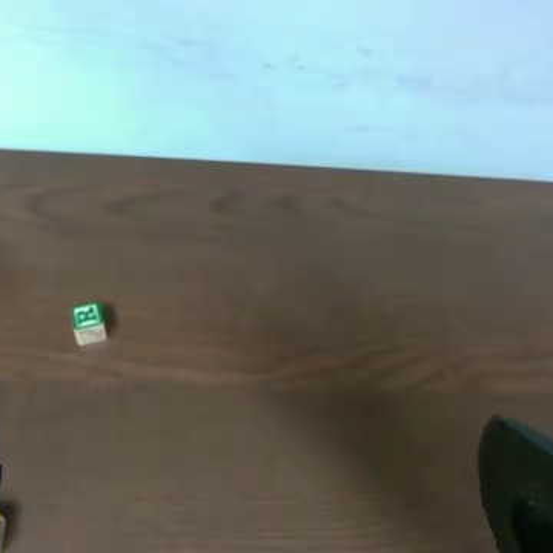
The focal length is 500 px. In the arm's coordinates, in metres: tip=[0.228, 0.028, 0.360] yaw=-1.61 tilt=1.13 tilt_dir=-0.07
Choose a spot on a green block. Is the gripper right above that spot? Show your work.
Green block: pixel (88, 315)
Where the gripper would land: below the image
Offset right in the image ≈ -0.124 m
Offset up in the image ≈ 0.258 m
Image right, in the arm's axes = (cos(yaw), sin(yaw)) = (cos(-1.61), sin(-1.61)) = (-0.039, -0.999)
Image up, in the arm's axes = (-sin(yaw), cos(yaw)) = (0.999, -0.039)
Move = offset right × image right + offset up × image up = -0.124 × (-0.039, -0.999) + 0.258 × (0.999, -0.039) = (0.263, 0.114) m
Target = tip + move = (0.228, 0.028) + (0.263, 0.114) = (0.491, 0.142) m
Length of the move = √(0.263² + 0.114²) = 0.287 m
Lined up (within 0.02 m)? 0.287 ≥ 0.02, so no
